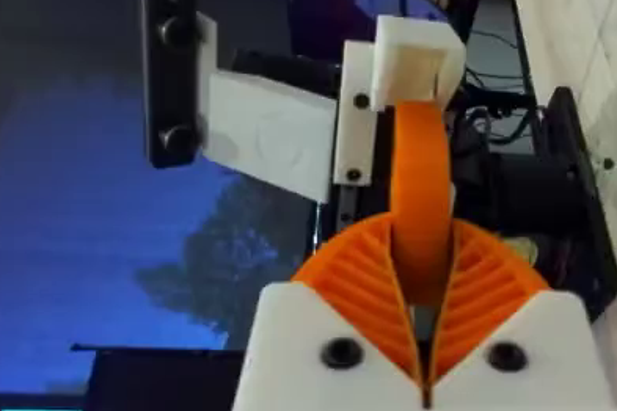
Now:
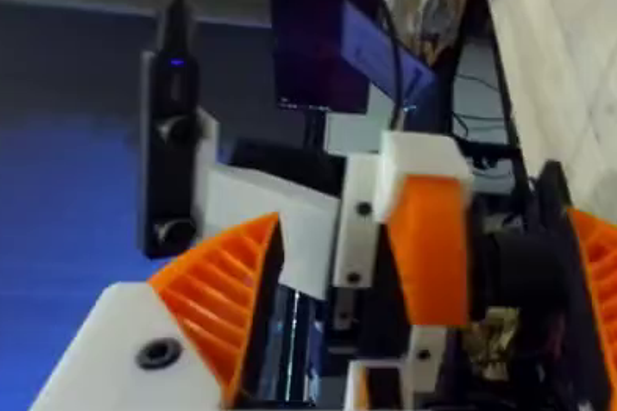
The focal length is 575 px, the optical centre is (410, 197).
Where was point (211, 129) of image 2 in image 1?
[210, 32]
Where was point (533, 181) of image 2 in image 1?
[542, 109]
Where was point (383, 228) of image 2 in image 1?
[380, 116]
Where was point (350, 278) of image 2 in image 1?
[350, 175]
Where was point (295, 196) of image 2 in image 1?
[295, 99]
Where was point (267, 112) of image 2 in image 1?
hidden
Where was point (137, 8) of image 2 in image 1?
out of view
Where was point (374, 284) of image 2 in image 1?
[372, 179]
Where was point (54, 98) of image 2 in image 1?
[73, 58]
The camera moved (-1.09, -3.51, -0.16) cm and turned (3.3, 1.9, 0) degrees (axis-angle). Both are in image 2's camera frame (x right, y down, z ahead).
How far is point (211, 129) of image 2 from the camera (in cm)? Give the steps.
In image 1: (210, 32)
Lens distortion: small
Corrected for the turn = (210, 32) rotated by (-3.3, -1.9, 0) degrees = (192, 66)
Shift in y = 66 - 129 = -63 px
Pixels from centre = 66 - 197 = -131 px
Depth = (focal length × move down - pixels from centre × move ahead) / shift = (575 × (-3.51) - (-131) × (-0.16)) / (-63) = (-2018.25 - 20.96) / (-63) = -2039.21 / (-63) = 32.4 cm
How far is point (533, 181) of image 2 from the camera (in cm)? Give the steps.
In image 1: (542, 109)
Lens distortion: small
Corrected for the turn = (542, 109) rotated by (-3.3, -1.9, 0) degrees = (521, 143)
Shift in y = 143 - 181 = -38 px
Pixels from centre = 143 - 197 = -54 px
Depth = (focal length × move down - pixels from centre × move ahead) / shift = (575 × (-3.51) - (-54) × (-0.16)) / (-38) = (-2018.25 - 8.64) / (-38) = -2026.89 / (-38) = 53.3 cm
